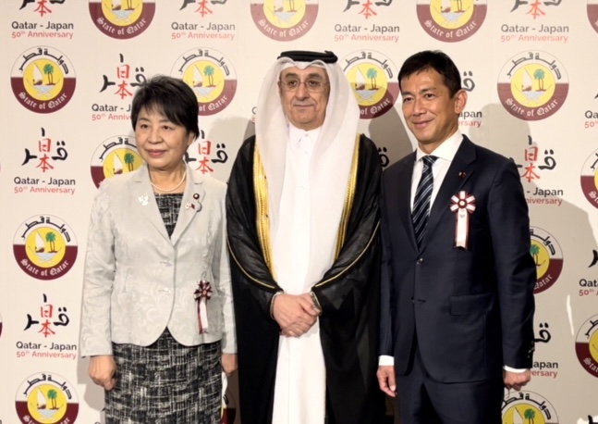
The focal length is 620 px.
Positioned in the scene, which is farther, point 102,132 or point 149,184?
point 102,132

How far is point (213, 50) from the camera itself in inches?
123

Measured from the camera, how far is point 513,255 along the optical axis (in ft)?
6.72

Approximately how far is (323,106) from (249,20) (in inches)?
33.8

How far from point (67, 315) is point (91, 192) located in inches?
25.8

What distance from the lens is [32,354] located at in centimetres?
325

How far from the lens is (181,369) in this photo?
7.27 ft

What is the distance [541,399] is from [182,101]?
89.3 inches

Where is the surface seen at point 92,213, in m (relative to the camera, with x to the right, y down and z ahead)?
(-0.76, 0.01, 2.28)

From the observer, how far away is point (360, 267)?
93.3 inches

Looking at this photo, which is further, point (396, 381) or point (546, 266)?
point (546, 266)

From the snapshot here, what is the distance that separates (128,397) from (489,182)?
4.81ft

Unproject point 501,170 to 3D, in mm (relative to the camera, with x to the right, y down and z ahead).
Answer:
(689, -140, 2107)

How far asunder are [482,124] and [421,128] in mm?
959

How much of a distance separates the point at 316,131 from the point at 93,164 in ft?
4.30

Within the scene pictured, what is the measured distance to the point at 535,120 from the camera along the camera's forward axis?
3.05 m

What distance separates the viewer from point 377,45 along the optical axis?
310cm

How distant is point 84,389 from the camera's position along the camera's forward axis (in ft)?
10.7

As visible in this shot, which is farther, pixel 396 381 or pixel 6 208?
pixel 6 208

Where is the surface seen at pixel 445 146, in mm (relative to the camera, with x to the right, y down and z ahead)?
(532, -236, 2244)

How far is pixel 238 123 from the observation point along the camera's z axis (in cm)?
316
